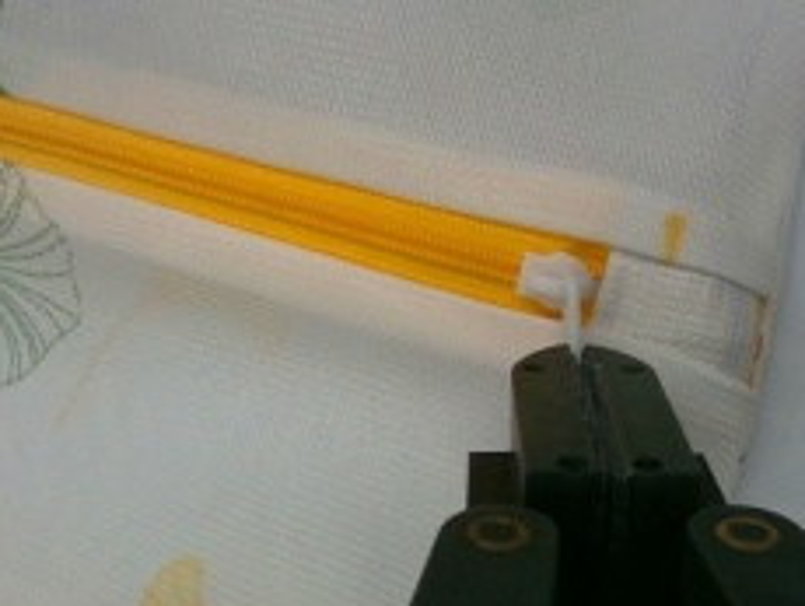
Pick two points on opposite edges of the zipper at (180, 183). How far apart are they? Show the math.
Real size ≈ 1.4 cm
Opposite edges: (174, 209), (190, 145)
Size in the image = √((190 − 174)² + (209 − 145)²) = 66 px
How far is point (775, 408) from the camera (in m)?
0.100
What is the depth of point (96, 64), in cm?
16.6
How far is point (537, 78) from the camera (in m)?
0.128
